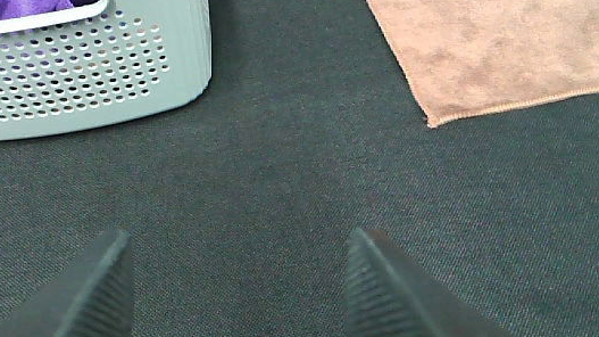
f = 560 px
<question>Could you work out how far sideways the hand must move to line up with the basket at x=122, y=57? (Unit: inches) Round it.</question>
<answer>Left 3 inches.</answer>
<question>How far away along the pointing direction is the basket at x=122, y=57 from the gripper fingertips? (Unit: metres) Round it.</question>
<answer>0.30 metres.</answer>
